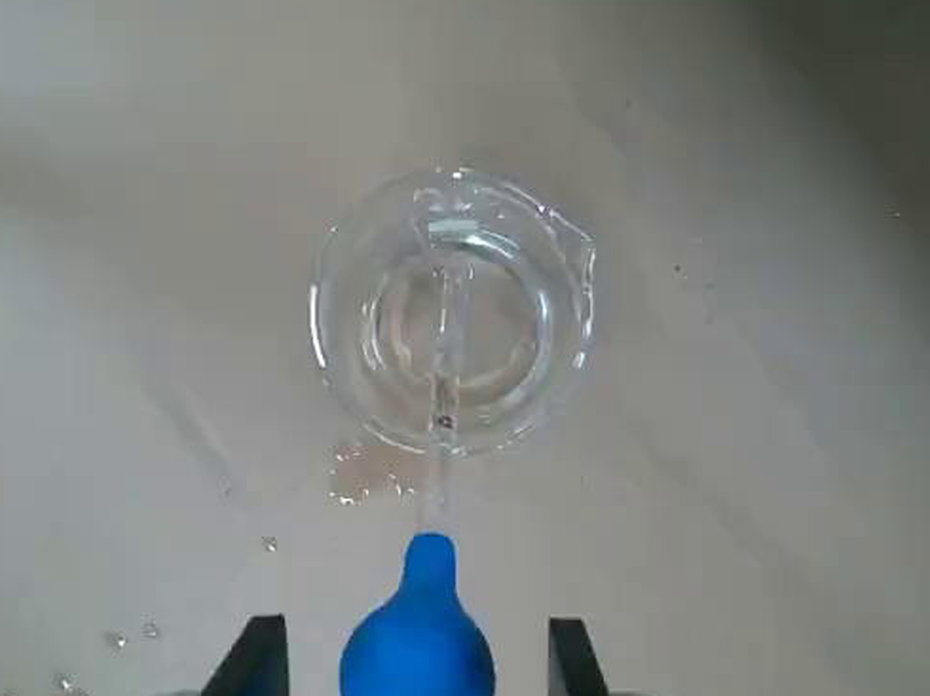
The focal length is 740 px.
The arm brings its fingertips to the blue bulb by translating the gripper 0 millimeters left, 4 millimeters down and 7 millimeters back.
